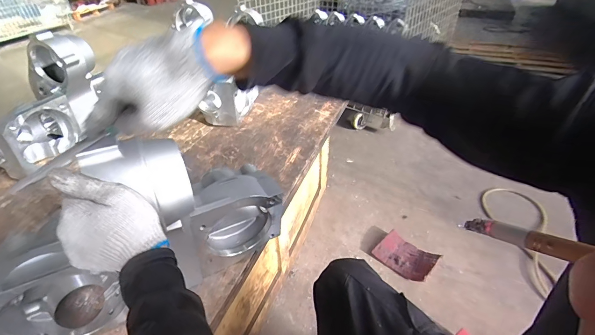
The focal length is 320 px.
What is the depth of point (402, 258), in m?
1.175
